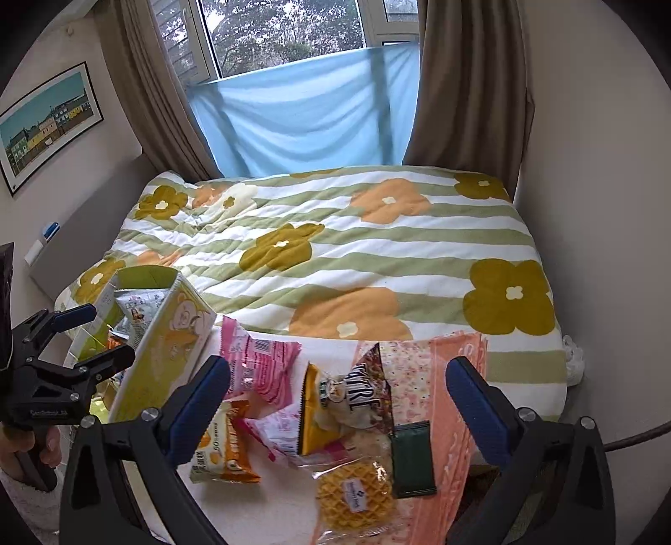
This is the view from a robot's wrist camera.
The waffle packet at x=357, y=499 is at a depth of 20 centimetres.
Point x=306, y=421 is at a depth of 25 centimetres.
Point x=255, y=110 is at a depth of 114 centimetres.
